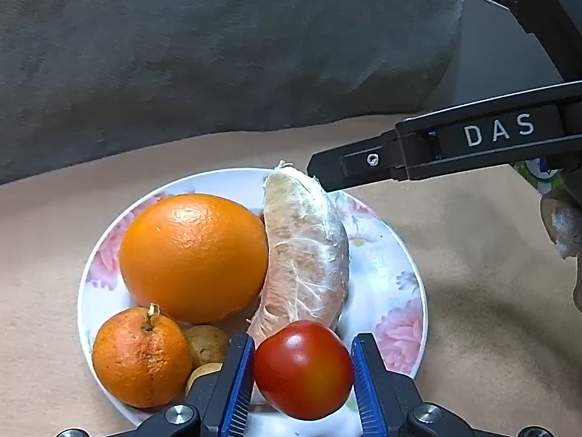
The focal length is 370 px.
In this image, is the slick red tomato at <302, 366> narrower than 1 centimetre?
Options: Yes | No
No
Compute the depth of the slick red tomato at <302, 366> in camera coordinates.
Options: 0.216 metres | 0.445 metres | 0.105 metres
0.105 metres
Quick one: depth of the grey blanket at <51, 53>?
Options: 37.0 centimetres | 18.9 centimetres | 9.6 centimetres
18.9 centimetres
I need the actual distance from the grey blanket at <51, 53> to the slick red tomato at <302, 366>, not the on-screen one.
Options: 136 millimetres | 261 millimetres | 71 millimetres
261 millimetres
